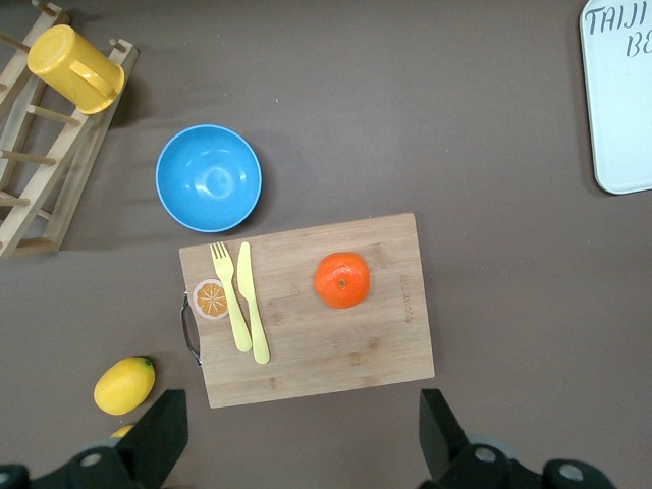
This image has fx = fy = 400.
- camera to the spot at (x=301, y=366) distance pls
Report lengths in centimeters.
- 56.3 cm
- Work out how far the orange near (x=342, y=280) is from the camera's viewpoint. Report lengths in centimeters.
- 49.0 cm
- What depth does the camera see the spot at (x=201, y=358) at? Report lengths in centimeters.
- 56.1 cm
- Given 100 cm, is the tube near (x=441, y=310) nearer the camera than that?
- I can't see the tube here.
